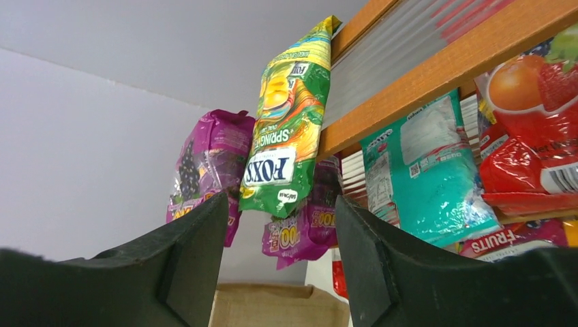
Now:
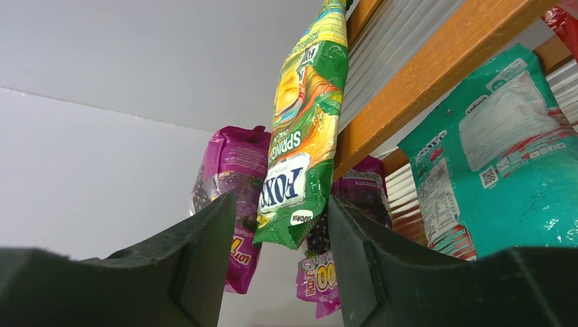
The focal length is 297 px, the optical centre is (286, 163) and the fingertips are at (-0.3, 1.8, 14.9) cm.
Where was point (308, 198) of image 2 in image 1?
[293, 182]
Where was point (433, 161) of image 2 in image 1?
[379, 153]
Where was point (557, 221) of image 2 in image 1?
[448, 203]
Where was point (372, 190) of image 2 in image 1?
[331, 170]
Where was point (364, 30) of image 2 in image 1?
[343, 54]
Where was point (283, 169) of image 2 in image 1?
[271, 156]
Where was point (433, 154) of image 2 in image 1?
[380, 148]
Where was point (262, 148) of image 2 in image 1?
[246, 130]
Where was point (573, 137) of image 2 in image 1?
[467, 149]
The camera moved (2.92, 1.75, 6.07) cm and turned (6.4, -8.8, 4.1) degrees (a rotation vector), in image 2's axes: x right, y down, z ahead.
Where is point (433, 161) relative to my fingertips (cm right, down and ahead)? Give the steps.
In image 1: (379, 153)
Lens distortion: small
With the camera's turn undone = (379, 153) rotated by (-6.4, 8.8, -4.1) degrees = (432, 178)
Shift in y = 178 − 161 = 17 px
Pixels from centre = 178 − 163 = 15 px
Depth = (focal length × move down − pixels from centre × move ahead) ÷ shift = (297 × 1.75 − 15 × 6.07) ÷ 17 = (519.75 − 91.05) ÷ 17 = 428.7 ÷ 17 = 25.2 cm
Right of the camera = (x − centre x) × depth ÷ focal length = (433 − 286) × 25.2 ÷ 297 = 12.5 cm
Down from the camera = (y − centre y) × depth ÷ focal length = (161 − 163) × 25.2 ÷ 297 = -0.2 cm
From the fingertips = (right, down, depth) − fingertips = (12.5, -0.2, 25.2) − (-0.3, 1.8, 14.9) = (12.8, -2.0, 10.3) cm
Between the fingers? no
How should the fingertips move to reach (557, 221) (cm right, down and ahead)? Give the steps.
In image 1: (448, 203)
Lens distortion: small
With the camera's turn undone = (448, 203) rotated by (-6.4, 8.8, -4.1) degrees = (522, 229)
Shift in x = 522 − 557 = -35 px
Pixels from centre = 522 − 286 = 236 px
Depth = (focal length × move right − pixels from centre × move ahead) ÷ shift = (297 × 2.92 − 236 × 6.07) ÷ (-35) = (867.24 − 1432.52) ÷ (-35) = -565.28 ÷ (-35) = 16.2 cm
Right of the camera ≈ 15.0 cm
Down from the camera ≈ 3.2 cm
From the fingertips = (right, down, depth) − fingertips = (15.0, 3.2, 16.2) − (-0.3, 1.8, 14.9) = (15.3, 1.4, 1.3) cm
Between the fingers? no
